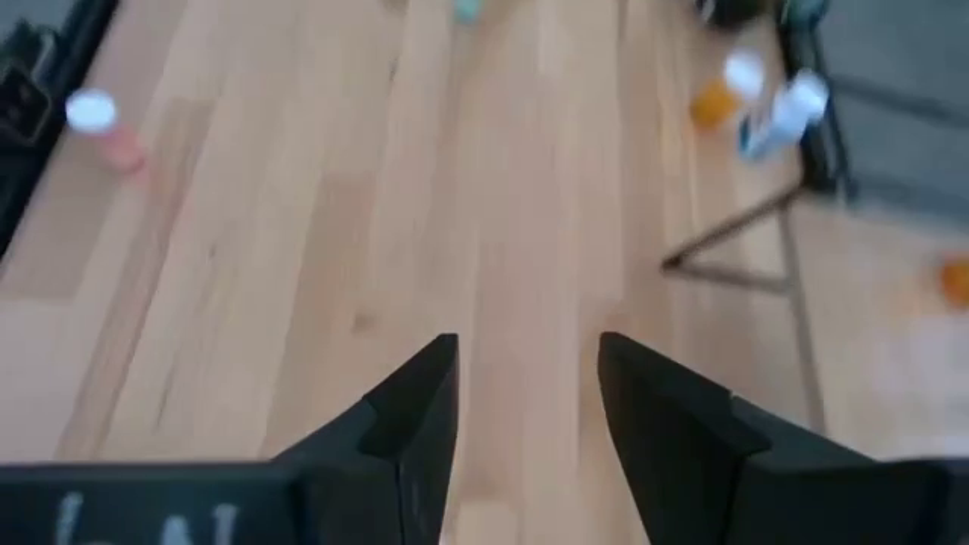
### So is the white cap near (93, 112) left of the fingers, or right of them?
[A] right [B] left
[B]

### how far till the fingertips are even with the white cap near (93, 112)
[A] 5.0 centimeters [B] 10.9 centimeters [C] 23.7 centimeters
[C]

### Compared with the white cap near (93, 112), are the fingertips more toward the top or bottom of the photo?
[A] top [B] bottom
[B]

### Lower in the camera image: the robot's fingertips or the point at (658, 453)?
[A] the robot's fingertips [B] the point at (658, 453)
[B]

